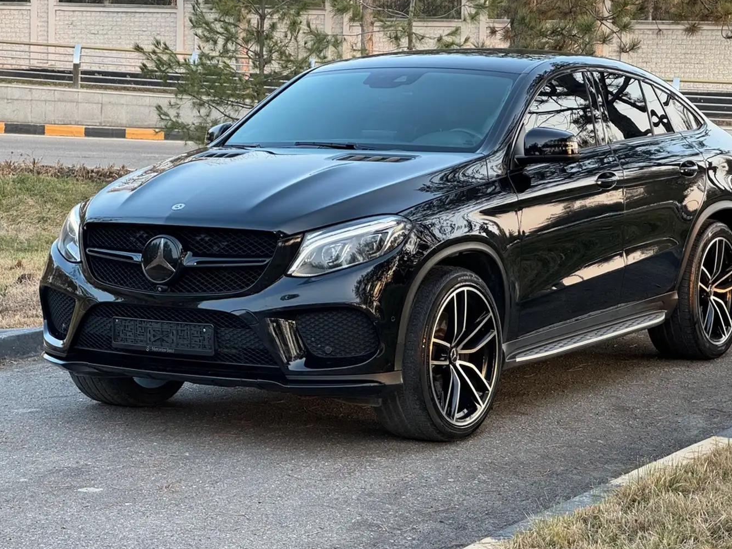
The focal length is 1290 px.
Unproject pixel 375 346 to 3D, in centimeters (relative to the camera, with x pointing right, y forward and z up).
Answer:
(4, 500, -28)

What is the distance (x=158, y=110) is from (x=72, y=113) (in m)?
16.1

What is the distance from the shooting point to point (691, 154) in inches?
283

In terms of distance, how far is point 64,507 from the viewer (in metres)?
4.51

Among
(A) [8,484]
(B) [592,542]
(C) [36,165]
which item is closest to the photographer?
(B) [592,542]

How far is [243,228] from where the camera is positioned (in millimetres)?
4991

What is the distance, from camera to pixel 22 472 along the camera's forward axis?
16.3 feet

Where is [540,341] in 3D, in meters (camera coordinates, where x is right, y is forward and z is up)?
(0.80, 5.94, -0.31)

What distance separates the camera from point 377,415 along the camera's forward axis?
5.33 meters

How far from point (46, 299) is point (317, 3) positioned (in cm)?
1005

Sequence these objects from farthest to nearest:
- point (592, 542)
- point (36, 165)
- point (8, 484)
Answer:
1. point (36, 165)
2. point (8, 484)
3. point (592, 542)

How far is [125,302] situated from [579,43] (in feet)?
55.5

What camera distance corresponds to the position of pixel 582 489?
484 centimetres

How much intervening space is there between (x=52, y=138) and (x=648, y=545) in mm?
23406

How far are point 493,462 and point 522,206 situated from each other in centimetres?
119

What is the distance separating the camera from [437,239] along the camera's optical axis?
517 cm

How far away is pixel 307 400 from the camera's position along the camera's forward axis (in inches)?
245

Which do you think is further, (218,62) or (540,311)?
(218,62)

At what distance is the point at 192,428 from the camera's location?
5.67 m

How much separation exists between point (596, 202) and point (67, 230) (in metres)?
2.48

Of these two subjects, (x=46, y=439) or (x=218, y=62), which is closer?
(x=46, y=439)

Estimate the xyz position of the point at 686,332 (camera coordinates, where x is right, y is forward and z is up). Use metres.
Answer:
(1.78, 7.14, -0.32)
